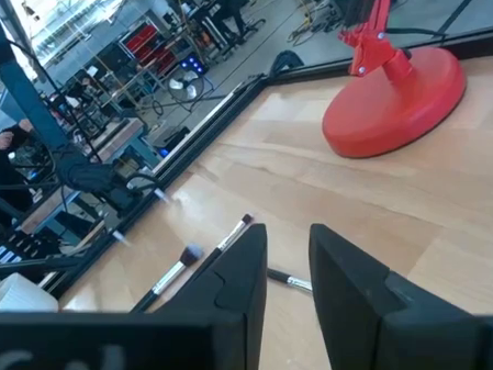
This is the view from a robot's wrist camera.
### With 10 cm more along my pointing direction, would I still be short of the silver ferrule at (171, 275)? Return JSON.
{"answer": true}

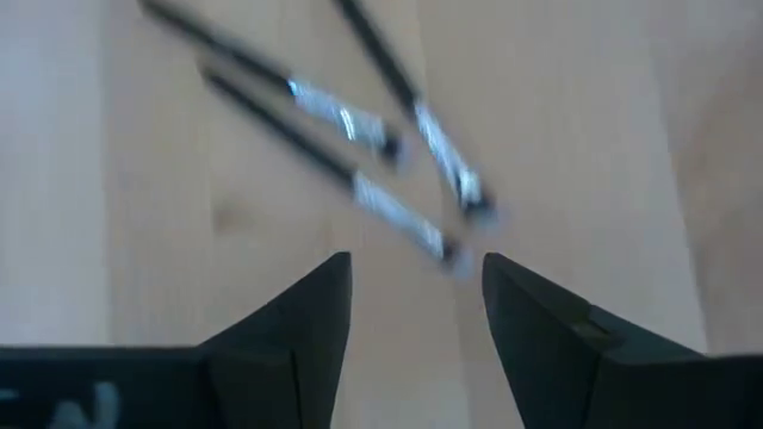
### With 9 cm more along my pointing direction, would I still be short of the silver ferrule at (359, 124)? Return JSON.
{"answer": false}

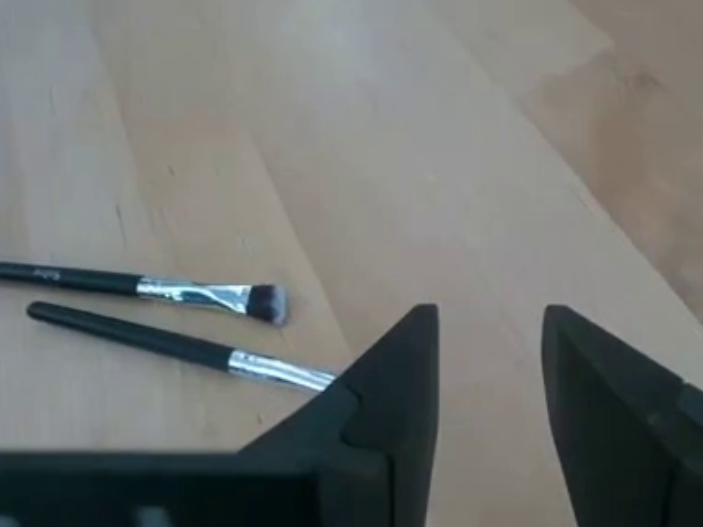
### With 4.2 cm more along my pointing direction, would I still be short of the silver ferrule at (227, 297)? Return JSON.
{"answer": true}

